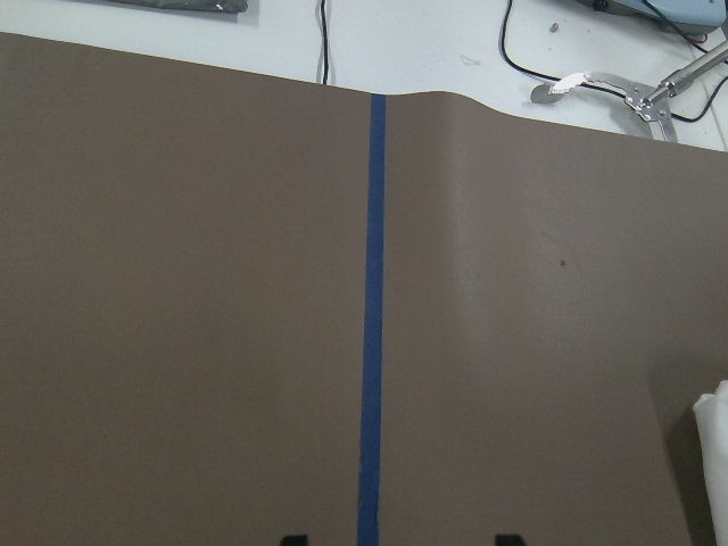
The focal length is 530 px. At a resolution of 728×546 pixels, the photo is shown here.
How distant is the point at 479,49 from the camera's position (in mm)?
565

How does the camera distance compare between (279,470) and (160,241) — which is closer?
(279,470)

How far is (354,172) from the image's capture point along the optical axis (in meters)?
0.332

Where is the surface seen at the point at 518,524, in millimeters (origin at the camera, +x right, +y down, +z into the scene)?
(75, 121, 257)

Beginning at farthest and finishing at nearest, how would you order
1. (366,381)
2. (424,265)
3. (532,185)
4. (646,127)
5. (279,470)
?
(646,127), (532,185), (424,265), (366,381), (279,470)

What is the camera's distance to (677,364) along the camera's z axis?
315mm

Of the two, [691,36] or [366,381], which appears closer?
[366,381]

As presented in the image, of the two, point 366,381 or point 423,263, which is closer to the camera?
point 366,381

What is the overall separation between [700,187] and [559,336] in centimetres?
18.3

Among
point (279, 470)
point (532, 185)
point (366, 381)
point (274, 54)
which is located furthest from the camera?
point (274, 54)

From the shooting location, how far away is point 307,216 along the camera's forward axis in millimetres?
311

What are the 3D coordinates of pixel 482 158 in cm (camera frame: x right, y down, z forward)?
(8.0, -7.9, 35.6)

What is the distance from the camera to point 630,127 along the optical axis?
0.553 meters

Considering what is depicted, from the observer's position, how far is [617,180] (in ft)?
1.222

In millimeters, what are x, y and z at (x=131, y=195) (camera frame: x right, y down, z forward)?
(-130, -45, 296)

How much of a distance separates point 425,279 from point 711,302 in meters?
0.192

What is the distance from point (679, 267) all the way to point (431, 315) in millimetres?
180

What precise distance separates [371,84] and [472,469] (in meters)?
0.379

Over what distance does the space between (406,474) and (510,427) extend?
0.062 meters

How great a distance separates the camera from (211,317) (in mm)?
273

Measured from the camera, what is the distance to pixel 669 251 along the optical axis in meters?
0.353

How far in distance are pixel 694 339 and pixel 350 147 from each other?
24.5 centimetres

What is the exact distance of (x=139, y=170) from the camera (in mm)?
303
